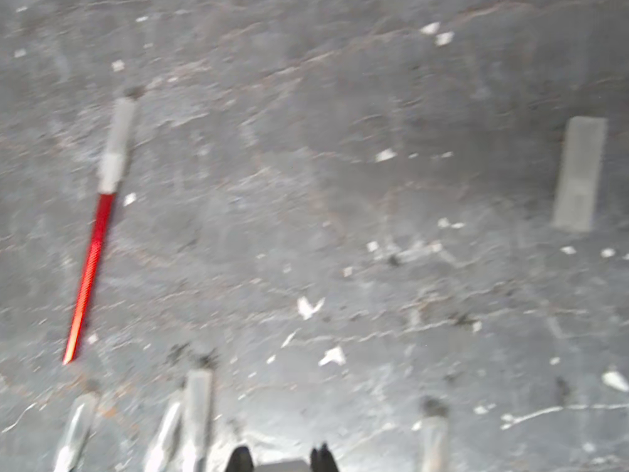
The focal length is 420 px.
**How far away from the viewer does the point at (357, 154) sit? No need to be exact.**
0.20 m

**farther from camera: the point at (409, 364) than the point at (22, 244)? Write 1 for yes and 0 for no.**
0

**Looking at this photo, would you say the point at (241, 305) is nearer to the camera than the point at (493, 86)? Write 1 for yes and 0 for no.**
0

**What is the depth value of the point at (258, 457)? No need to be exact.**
0.21 m

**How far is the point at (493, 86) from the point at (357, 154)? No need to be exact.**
0.06 m

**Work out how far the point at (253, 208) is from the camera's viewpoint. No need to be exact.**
0.21 m

